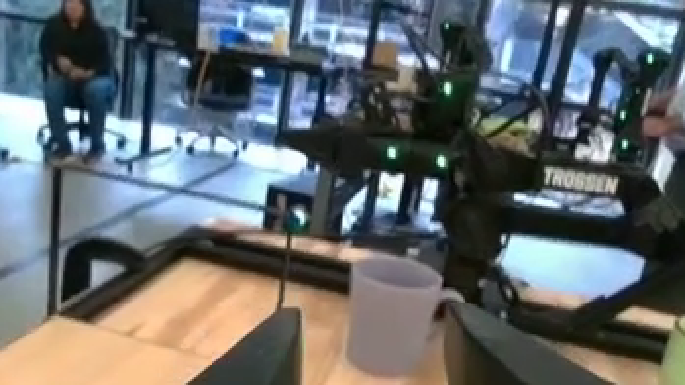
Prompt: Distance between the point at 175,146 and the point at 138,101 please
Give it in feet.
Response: They're about 1.4 feet apart.

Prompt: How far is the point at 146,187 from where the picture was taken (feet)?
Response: 13.1 feet or so.

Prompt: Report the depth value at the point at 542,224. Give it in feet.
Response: The camera is 2.5 feet from the point at 542,224.

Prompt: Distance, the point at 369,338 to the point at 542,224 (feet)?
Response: I get 0.9 feet.

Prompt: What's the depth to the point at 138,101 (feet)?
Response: The depth is 15.1 feet.

